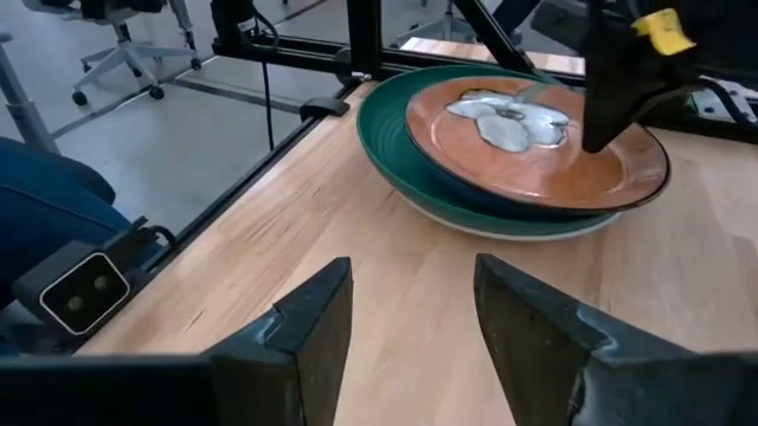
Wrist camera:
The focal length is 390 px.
How far away is the brown plate located at x=538, y=170 from the hand's fingertips? In inches, please. No need to be exact.

The gap between the jaw tips and the brown plate located at x=538, y=170 is about 9 in.

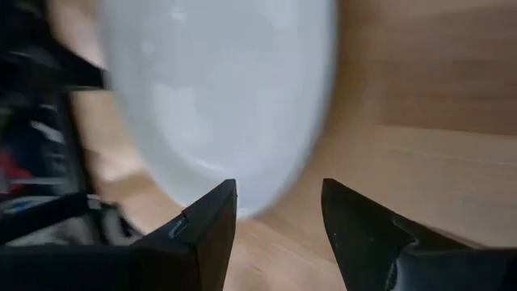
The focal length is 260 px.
How far away is the white plate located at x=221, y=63 from the hand's fingertips? In inches, please. No need to be exact.

The gap between the jaw tips and the white plate is about 4 in.

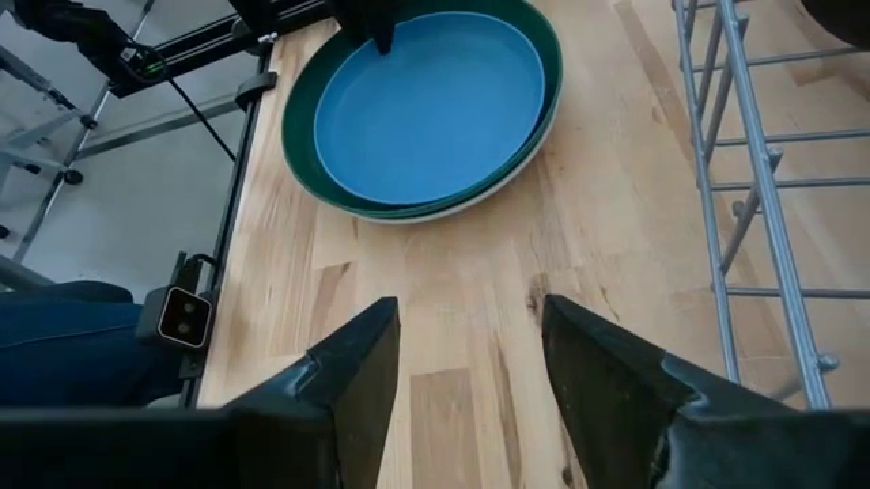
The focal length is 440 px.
How far away is the rack located at x=763, y=189 from the hand's fingertips? In inches, please. No need to be exact.

The gap between the jaw tips and the rack located at x=763, y=189 is about 4 in.

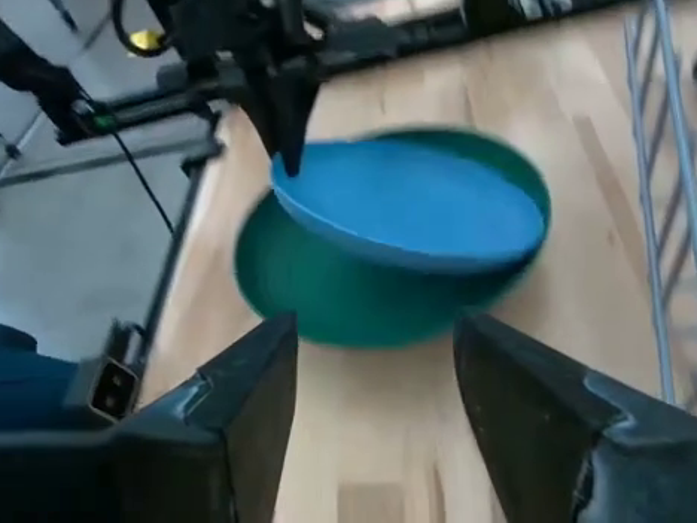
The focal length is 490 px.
How far away is the blue plate located at x=414, y=207 from the hand's fingertips? In inches, please. No need to be exact.

The gap between the jaw tips and the blue plate located at x=414, y=207 is about 12 in.

